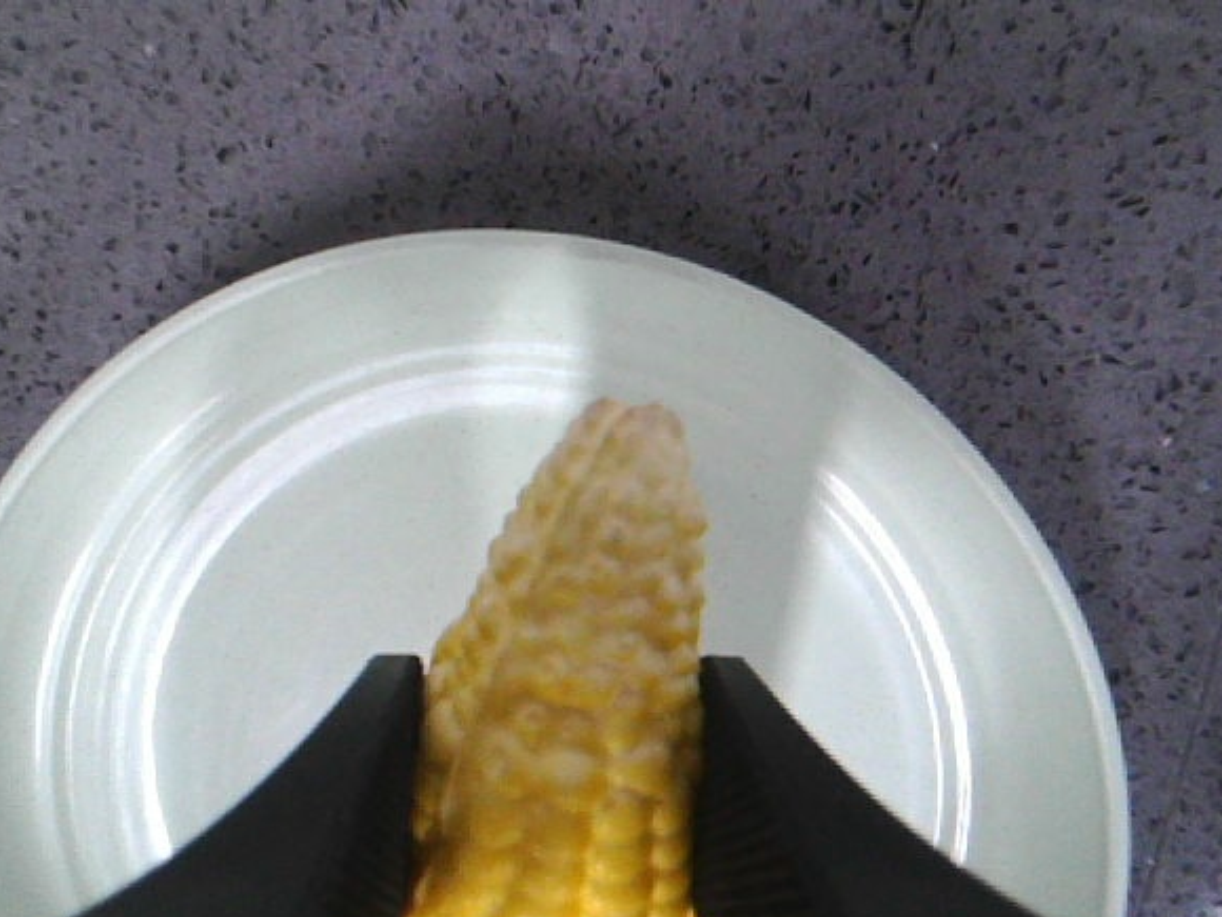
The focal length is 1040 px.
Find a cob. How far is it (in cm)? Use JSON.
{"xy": [559, 736], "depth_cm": 10.2}
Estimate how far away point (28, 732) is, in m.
0.19
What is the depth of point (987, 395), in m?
0.18
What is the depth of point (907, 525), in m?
0.17
